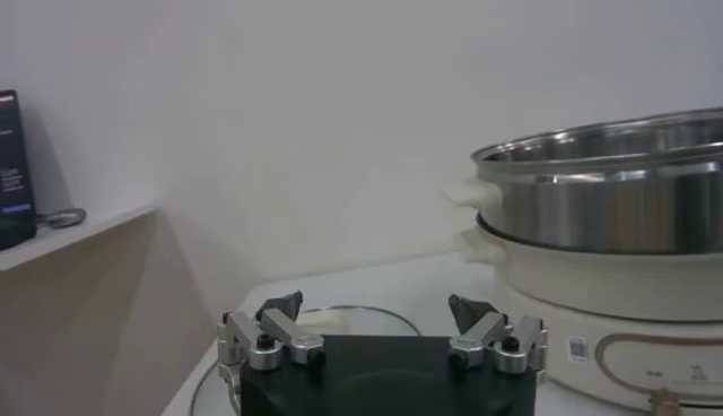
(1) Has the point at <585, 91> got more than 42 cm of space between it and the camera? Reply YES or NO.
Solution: YES.
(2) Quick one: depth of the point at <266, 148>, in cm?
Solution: 74.0
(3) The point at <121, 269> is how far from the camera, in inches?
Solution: 32.7
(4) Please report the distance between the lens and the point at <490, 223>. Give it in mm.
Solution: 379
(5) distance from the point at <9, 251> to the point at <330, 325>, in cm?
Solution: 45.3
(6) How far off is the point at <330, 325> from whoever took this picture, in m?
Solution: 0.566
